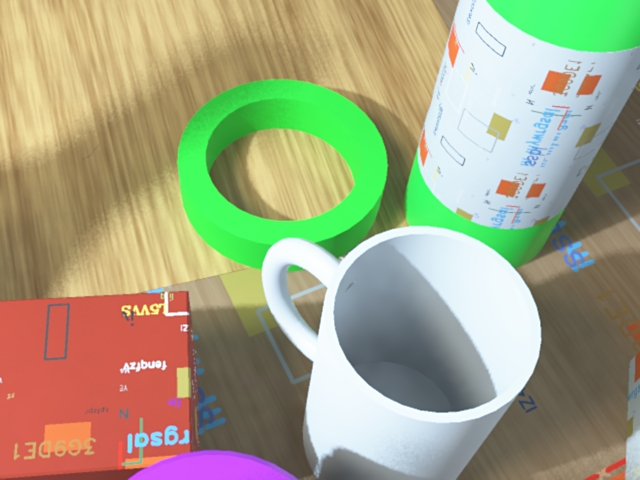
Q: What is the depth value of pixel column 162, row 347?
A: 29.9cm.
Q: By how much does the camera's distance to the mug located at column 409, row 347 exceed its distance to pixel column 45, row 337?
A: 6.4cm.
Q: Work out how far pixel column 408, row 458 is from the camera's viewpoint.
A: 28.1cm.
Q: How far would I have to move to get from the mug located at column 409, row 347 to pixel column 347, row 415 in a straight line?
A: 9.0cm.
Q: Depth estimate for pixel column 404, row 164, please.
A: 44.3cm.
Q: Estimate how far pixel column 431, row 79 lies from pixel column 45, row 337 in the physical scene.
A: 27.3cm.
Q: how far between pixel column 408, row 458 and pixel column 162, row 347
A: 9.5cm.
